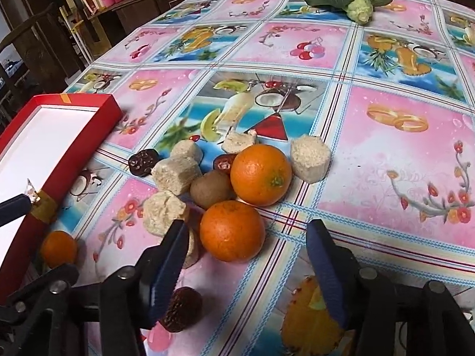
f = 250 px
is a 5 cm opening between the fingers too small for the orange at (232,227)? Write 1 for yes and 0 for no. 0
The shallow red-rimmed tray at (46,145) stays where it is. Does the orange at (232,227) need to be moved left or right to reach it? left
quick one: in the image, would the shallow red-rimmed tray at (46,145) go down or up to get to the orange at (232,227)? down
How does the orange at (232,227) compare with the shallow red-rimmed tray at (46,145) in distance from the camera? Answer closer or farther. closer
